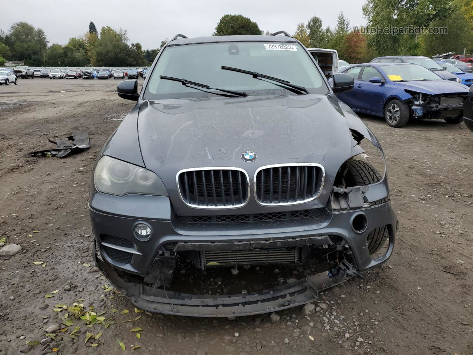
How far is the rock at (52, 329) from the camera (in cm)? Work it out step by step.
Edge pixels: (45, 331), (59, 326)
Actual size ≈ 9.6 cm
Apparent size = √((59 − 45)² + (331 − 326)²) = 15 px
Focal length ≈ 370 px
Distance = focal length × actual size ÷ apparent size = 370 × 9.6 ÷ 15 = 236.8 cm
